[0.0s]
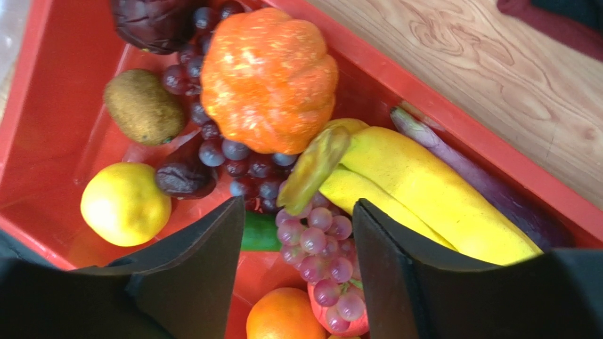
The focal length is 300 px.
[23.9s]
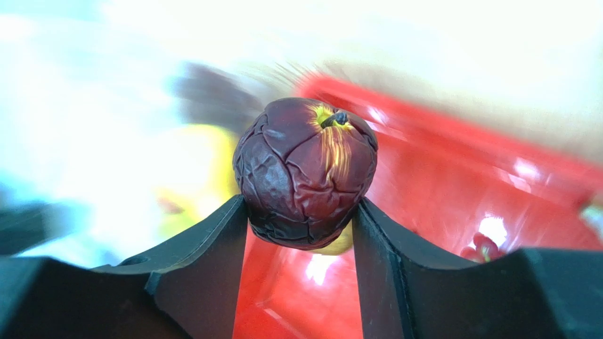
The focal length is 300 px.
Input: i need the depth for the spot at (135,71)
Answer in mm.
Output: 521
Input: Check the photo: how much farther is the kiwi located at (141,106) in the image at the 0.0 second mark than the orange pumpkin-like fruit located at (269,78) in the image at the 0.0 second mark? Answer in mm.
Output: 92
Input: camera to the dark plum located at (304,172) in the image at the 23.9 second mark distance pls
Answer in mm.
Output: 115
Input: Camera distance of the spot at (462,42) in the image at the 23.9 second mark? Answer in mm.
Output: 312
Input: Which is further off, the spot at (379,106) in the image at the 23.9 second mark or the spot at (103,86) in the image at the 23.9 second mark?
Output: spot at (103,86) in the image at the 23.9 second mark
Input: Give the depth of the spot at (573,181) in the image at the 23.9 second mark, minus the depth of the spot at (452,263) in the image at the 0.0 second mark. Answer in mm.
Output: 170
